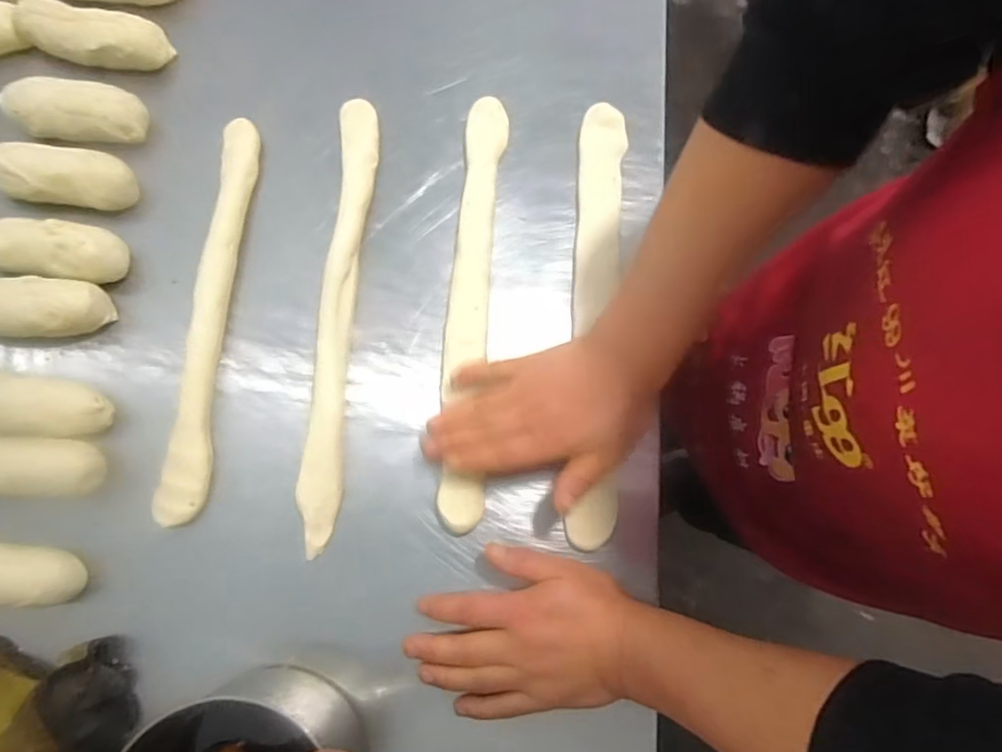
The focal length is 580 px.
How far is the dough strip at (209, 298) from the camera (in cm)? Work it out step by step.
Endpoints: (251, 120), (172, 528)
Physical size ≈ 34.4 cm
Size in pixels = √((251 − 172)² + (528 − 120)²) = 416 px
Distance = focal length × physical size ÷ size in pixels = 580 × 34.4 ÷ 416 = 48.0 cm
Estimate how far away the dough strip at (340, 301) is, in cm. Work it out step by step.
Endpoints: (364, 98), (311, 559)
Physical size ≈ 38.4 cm
Size in pixels = √((364 − 311)² + (559 − 98)²) = 464 px
Distance = focal length × physical size ÷ size in pixels = 580 × 38.4 ÷ 464 = 48.0 cm
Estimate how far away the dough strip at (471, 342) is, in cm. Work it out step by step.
Endpoints: (485, 96), (455, 534)
Physical size ≈ 36.6 cm
Size in pixels = √((485 − 455)² + (534 − 96)²) = 439 px
Distance = focal length × physical size ÷ size in pixels = 580 × 36.6 ÷ 439 = 48.4 cm
